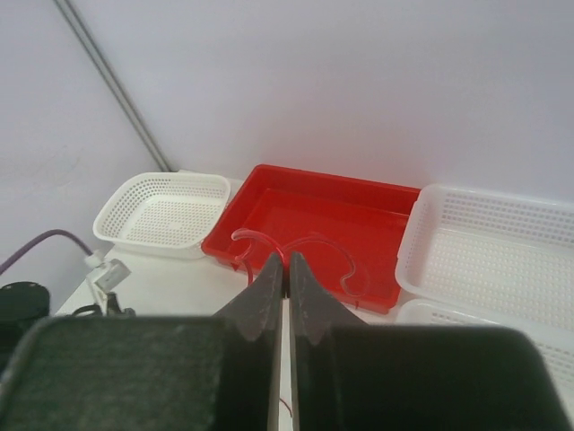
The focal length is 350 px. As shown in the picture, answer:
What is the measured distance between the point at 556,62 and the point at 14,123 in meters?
1.009

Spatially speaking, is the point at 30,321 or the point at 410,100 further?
the point at 410,100

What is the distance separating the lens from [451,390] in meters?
0.030

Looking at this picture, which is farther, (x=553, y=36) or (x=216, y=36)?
(x=216, y=36)

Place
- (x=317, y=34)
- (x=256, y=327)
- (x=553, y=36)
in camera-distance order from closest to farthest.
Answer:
(x=256, y=327) < (x=553, y=36) < (x=317, y=34)

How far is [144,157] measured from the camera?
1077 millimetres

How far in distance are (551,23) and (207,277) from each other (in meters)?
0.760

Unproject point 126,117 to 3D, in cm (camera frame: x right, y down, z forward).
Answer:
(-45.8, -29.3, 98.9)

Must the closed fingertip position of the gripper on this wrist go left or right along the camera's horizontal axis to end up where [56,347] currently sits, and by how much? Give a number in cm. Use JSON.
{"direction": "left", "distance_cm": 2.0}

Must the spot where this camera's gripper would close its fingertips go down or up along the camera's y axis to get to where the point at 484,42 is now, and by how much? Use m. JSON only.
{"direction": "up", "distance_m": 0.281}

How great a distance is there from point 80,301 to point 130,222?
9.78 inches

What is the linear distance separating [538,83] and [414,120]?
19.5 cm

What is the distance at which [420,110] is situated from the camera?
25.18 inches

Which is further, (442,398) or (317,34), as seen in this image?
(317,34)

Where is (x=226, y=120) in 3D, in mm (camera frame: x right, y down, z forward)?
(-154, -249, 876)

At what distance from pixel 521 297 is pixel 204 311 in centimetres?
63.0

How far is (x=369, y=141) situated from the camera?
2.425 feet

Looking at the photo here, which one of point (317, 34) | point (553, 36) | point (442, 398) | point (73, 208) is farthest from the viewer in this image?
point (73, 208)

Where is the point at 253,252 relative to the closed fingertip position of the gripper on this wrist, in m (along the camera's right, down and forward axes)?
(-0.081, 0.059, 0.681)

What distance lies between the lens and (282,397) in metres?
0.104

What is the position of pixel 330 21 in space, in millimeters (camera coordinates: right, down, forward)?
(71, -334, 583)

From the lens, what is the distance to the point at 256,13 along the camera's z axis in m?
0.628

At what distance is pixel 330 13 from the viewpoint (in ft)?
1.886

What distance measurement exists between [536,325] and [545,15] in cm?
43.2

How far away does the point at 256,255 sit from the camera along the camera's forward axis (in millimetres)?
823

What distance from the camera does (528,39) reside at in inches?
19.19

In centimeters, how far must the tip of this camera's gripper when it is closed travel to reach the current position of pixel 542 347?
55.6
